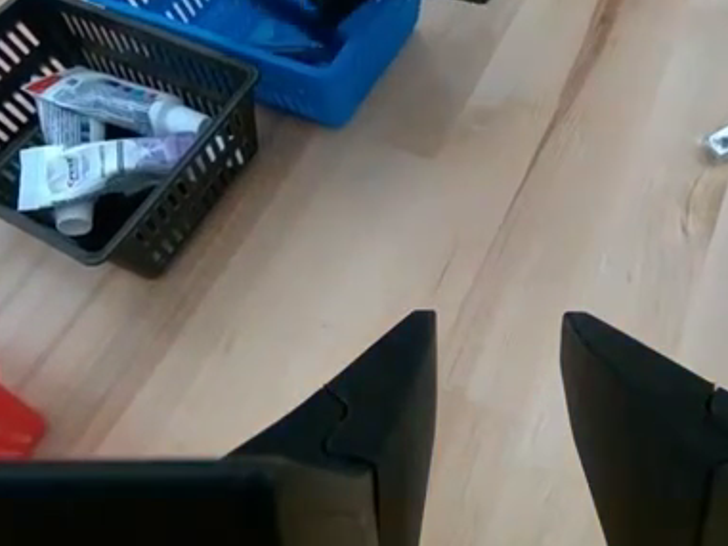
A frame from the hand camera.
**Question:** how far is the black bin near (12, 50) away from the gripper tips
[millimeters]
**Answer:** 338

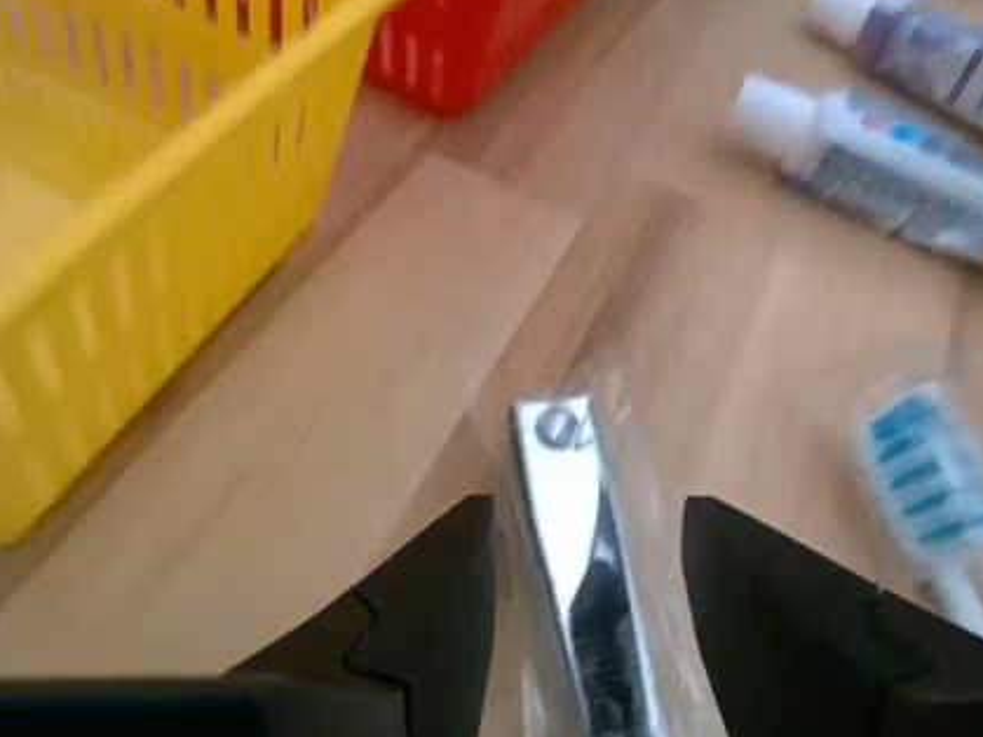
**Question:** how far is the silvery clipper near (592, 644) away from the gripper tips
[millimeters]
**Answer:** 23

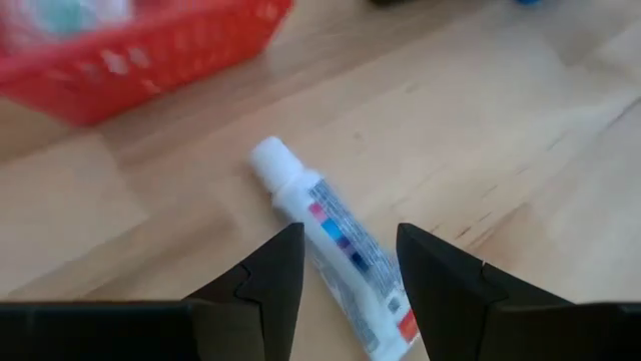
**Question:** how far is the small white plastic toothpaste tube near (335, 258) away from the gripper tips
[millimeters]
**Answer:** 17

